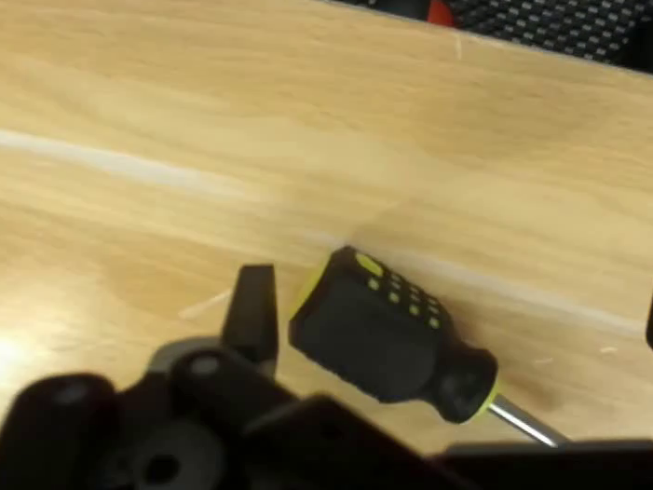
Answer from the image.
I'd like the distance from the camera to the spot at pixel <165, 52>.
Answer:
About 20.6 cm from the camera.
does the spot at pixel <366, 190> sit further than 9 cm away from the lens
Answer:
Yes.
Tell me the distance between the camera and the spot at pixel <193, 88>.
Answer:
20.8 cm or so.
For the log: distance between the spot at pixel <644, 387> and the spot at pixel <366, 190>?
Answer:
It's about 10.7 cm.
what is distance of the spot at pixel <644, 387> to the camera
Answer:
Its depth is about 20.8 cm.
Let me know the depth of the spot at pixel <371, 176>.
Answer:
I'd estimate 20.6 cm.
